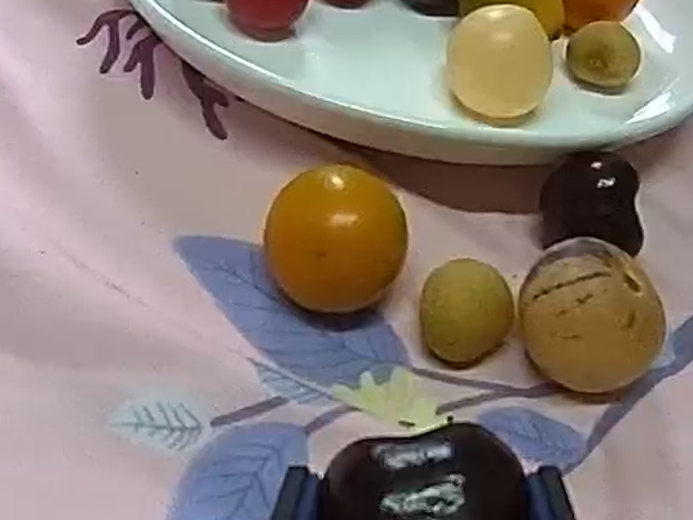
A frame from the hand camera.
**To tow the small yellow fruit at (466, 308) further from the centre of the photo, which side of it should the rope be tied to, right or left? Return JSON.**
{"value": "right"}

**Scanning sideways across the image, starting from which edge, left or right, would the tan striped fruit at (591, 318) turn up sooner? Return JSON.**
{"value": "right"}

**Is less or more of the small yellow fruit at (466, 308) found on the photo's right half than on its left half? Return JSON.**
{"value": "more"}

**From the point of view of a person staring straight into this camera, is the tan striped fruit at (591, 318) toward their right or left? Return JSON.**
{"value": "left"}

